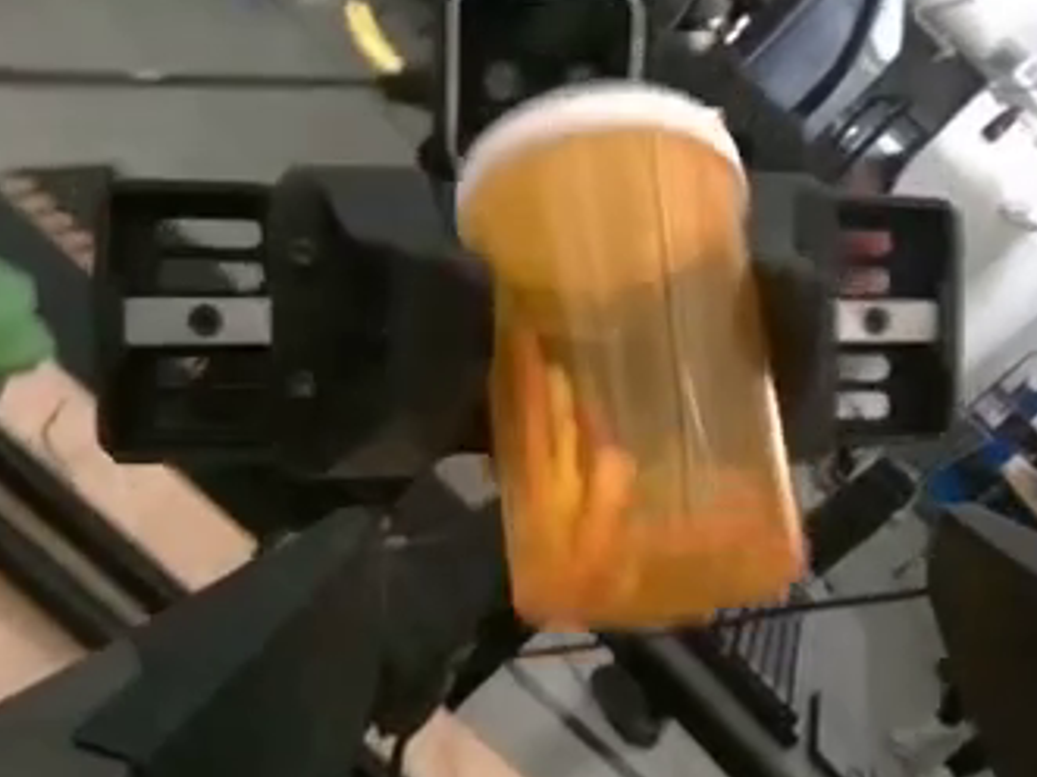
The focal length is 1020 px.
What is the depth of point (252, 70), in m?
4.256
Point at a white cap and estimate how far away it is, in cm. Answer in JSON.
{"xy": [603, 104], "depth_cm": 13.2}
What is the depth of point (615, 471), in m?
0.128
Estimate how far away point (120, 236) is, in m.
0.201
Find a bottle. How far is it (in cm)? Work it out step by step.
Position in the image: (650, 515)
Edges: (493, 375), (762, 334)
Span in pixels = sqrt((762 - 493)**2 + (375 - 334)**2) = 272 px
True span ~ 3.6 cm
Depth = focal length * true span / span in pixels = 1020 * 3.6 / 272 = 13.5 cm
